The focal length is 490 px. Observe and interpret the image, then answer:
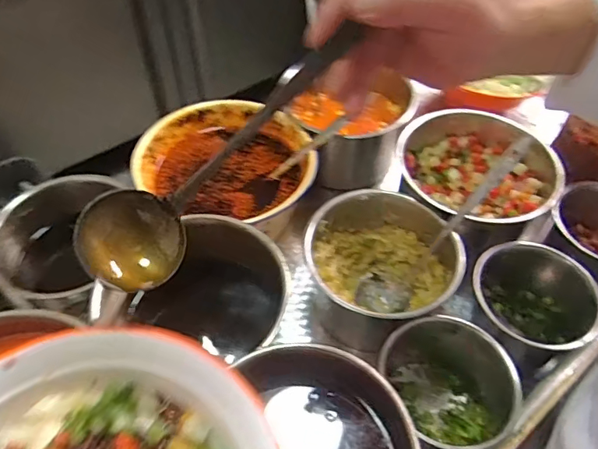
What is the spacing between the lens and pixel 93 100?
1.595 m

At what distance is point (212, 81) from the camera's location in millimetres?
1809

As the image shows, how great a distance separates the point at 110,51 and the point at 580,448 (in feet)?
5.180

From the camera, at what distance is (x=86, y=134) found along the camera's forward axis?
5.392ft

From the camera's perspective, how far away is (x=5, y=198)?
1.318 meters

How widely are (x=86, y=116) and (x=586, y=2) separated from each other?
1.603 m

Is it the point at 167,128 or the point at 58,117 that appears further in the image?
the point at 58,117

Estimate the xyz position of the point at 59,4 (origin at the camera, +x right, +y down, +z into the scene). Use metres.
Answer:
(-0.652, -0.599, 1.331)

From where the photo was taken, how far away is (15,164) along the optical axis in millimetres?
1330

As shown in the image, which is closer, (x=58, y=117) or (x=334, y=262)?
(x=334, y=262)

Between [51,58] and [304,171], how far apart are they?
120.3cm

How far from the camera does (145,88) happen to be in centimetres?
164.9

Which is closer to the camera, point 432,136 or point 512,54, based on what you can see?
point 512,54

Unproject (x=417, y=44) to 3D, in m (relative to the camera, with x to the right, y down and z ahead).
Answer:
(0.062, -0.094, 0.255)

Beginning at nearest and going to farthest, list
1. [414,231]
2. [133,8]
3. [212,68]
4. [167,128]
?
[414,231], [167,128], [133,8], [212,68]

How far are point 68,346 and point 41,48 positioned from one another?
4.591 ft

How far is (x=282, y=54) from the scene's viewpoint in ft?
6.154

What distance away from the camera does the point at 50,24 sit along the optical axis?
1367 millimetres

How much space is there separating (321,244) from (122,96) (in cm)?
133.4

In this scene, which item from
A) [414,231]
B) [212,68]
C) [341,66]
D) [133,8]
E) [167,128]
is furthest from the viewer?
[212,68]

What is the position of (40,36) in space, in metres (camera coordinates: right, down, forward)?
(-0.730, -0.530, 1.377)

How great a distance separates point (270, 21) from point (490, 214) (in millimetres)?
1405

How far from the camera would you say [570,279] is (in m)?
0.530
